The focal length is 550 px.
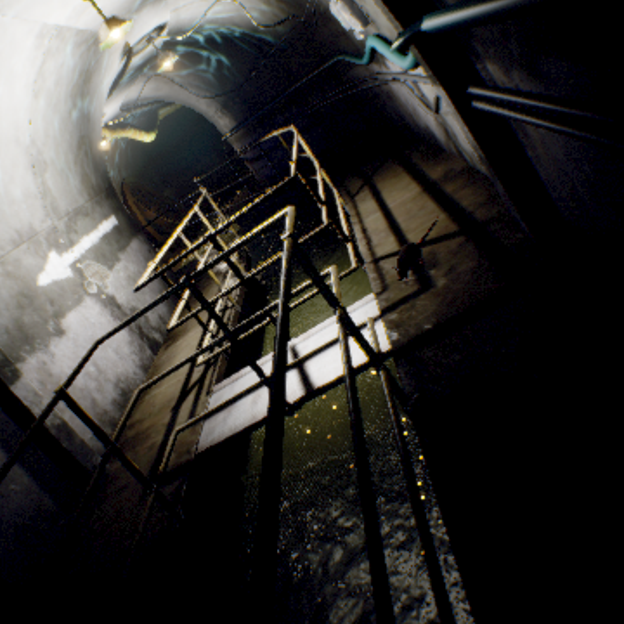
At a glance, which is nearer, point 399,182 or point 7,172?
point 7,172

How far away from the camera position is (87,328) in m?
6.40

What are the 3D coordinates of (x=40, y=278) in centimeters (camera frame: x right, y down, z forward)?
(-313, -39, 601)

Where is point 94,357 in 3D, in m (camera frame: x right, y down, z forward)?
(-2.57, 0.55, 6.23)

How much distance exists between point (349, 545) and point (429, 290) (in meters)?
2.00

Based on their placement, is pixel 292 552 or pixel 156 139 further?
pixel 156 139

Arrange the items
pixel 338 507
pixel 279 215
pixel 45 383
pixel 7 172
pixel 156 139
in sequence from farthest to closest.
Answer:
pixel 156 139, pixel 7 172, pixel 45 383, pixel 338 507, pixel 279 215

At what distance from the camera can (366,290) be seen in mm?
7815

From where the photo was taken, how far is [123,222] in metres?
8.94

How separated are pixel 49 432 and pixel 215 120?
11012 millimetres

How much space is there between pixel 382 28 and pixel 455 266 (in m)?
2.80

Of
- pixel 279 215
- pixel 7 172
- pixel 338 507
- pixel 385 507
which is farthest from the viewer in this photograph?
pixel 7 172

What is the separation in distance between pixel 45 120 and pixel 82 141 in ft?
4.59

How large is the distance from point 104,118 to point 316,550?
39.2ft

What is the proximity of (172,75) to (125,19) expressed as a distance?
7.37 m

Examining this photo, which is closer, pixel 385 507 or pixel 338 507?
pixel 385 507

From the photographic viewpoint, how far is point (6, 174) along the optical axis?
5777 millimetres

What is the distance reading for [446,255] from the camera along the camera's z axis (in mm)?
4767

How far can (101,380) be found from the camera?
6136mm

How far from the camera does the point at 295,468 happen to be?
209 inches

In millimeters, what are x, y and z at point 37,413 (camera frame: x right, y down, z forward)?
(-2468, 917, 4673)

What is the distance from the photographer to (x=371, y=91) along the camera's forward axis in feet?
29.6

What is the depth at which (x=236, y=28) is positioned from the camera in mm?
10303
